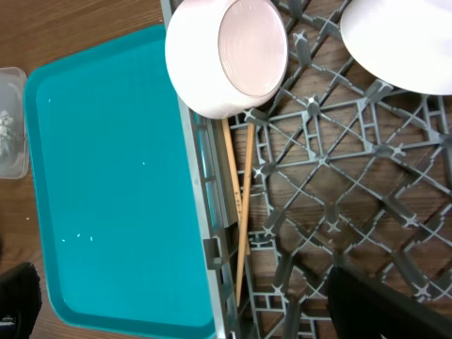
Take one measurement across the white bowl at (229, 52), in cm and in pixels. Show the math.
Physical size ≈ 10.7 cm
Opposite edges: (166, 59), (286, 59)
Size in the image = 286 − 166 = 120 px
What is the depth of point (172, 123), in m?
0.40
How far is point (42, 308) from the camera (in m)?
0.53
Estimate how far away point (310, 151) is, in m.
0.32
